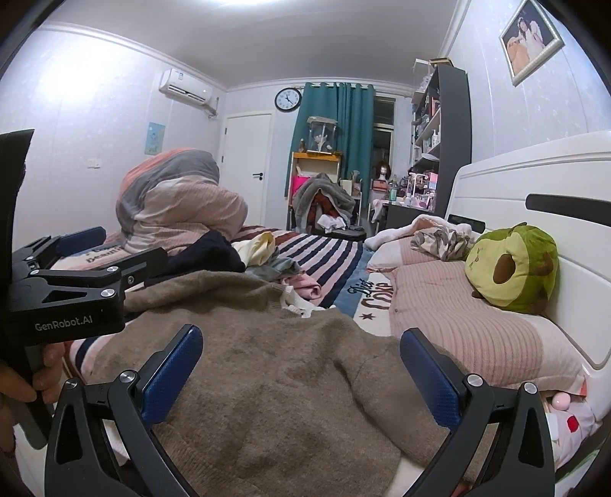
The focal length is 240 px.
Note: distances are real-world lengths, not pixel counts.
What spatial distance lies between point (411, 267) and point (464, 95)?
151.2 cm

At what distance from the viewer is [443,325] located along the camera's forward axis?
0.35 metres

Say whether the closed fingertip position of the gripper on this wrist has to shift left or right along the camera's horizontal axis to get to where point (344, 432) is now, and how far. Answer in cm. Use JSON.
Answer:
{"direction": "right", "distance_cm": 5.2}

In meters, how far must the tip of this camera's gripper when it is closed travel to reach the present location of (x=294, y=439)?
0.17

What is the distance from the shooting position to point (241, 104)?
310.0 cm

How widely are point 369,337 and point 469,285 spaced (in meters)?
0.43

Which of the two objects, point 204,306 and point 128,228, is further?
point 128,228

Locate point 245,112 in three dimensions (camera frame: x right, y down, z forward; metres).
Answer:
(-0.853, -2.344, 3.121)

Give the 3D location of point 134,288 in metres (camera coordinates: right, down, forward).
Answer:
(-0.461, 0.080, 0.537)

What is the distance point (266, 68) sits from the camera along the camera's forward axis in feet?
8.09

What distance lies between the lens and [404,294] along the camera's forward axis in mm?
594

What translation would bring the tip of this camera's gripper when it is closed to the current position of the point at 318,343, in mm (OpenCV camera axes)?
(30, 101, 244)

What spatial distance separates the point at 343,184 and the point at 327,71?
1.68 meters

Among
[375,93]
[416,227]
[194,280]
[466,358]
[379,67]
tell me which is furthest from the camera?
[375,93]

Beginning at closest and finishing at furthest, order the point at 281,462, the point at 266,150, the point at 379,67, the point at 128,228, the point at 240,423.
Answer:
the point at 281,462 < the point at 240,423 < the point at 128,228 < the point at 379,67 < the point at 266,150

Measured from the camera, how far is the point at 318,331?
0.40 metres

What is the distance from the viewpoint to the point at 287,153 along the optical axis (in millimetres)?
3118

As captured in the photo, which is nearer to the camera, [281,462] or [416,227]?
[281,462]

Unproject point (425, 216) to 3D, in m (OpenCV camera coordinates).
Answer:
(0.619, -0.216, 1.021)

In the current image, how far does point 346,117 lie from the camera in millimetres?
2681

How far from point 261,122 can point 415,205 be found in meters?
2.70

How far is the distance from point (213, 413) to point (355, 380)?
0.19m

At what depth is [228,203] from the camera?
0.95 meters

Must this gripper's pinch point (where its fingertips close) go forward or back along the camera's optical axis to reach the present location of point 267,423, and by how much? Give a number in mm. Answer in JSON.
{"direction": "forward", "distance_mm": 85}

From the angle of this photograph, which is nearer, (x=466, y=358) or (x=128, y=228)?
(x=466, y=358)

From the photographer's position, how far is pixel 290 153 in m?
3.11

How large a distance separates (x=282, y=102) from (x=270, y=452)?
3.76 m
